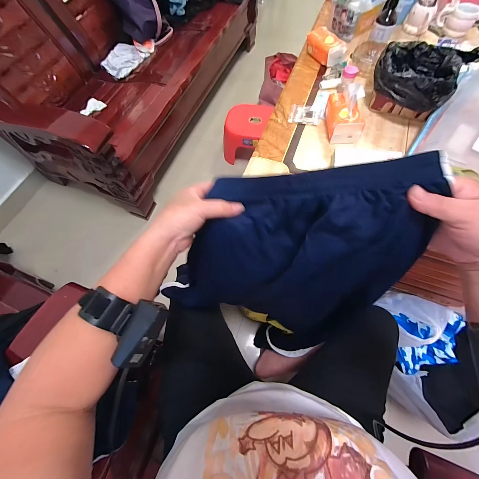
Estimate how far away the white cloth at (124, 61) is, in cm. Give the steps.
Endpoints: (100, 65), (154, 47)
Real size ≈ 29.3 cm
Size in pixels = √((154 - 100)² + (65 - 47)²) = 57 px
Focal length ≈ 230 px
Distance from the camera = focal length × real size / size in pixels = 230 × 29.3 / 57 = 118.2 cm
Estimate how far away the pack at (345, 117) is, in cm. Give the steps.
Endpoints: (349, 84), (353, 143)
Real size ≈ 18.2 cm
Size in pixels = √((353 - 349)² + (143 - 84)²) = 59 px
Distance from the camera = focal length × real size / size in pixels = 230 × 18.2 / 59 = 70.9 cm
